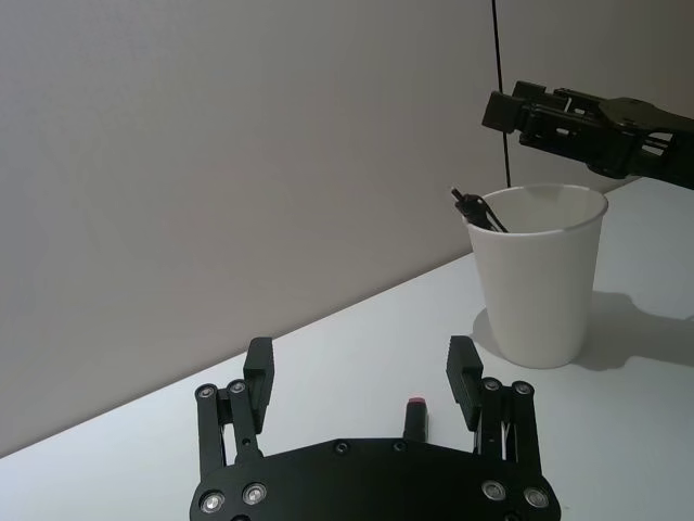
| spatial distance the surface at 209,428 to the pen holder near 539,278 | 8 inches |
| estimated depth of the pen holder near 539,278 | 10 inches |
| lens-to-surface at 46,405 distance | 14 inches |
